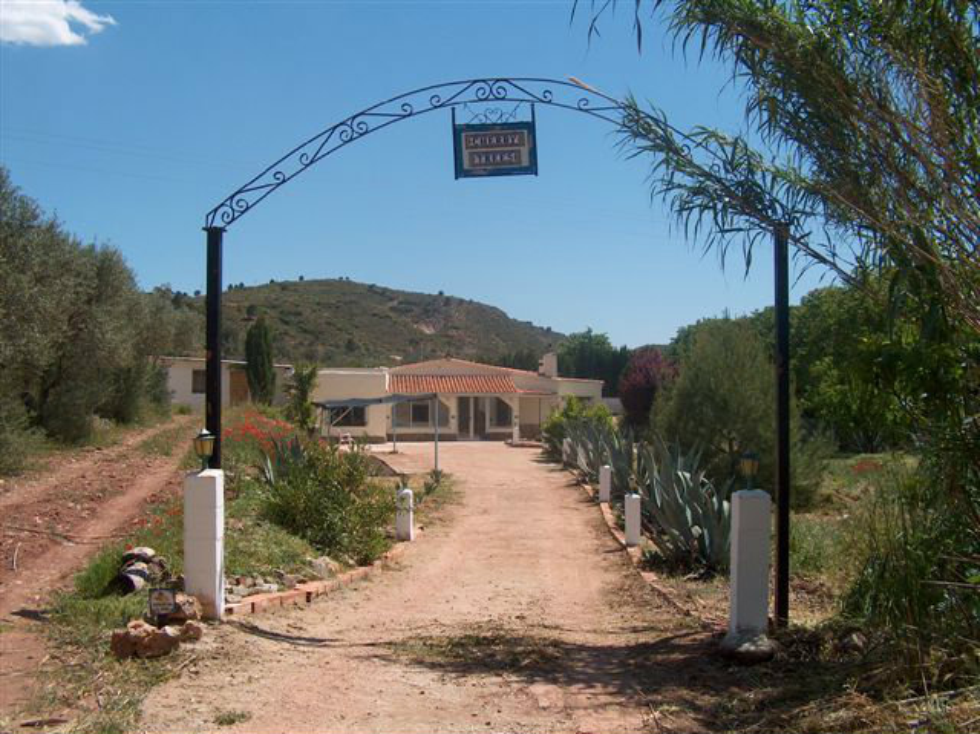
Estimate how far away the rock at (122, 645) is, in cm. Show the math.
Endpoints: (122, 629), (122, 659)
Real size: about 18.2 cm
Size in pixels = 659 - 629 = 30 px
Focal length: about 910 px
Depth = focal length * real size / size in pixels = 910 * 18.2 / 30 = 552.1 cm
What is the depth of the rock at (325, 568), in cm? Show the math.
Endpoints: (310, 567), (340, 567)
Real size: about 30.8 cm
Size in pixels = 340 - 310 = 30 px
Depth = focal length * real size / size in pixels = 910 * 30.8 / 30 = 934.3 cm
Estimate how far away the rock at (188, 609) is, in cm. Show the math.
Endpoints: (169, 614), (202, 614)
Real size: about 23.2 cm
Size in pixels = 202 - 169 = 33 px
Depth = focal length * real size / size in pixels = 910 * 23.2 / 33 = 639.8 cm
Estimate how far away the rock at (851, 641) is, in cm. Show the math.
Endpoints: (838, 643), (867, 643)
Real size: about 18.0 cm
Size in pixels = 867 - 838 = 29 px
Depth = focal length * real size / size in pixels = 910 * 18.0 / 29 = 564.8 cm
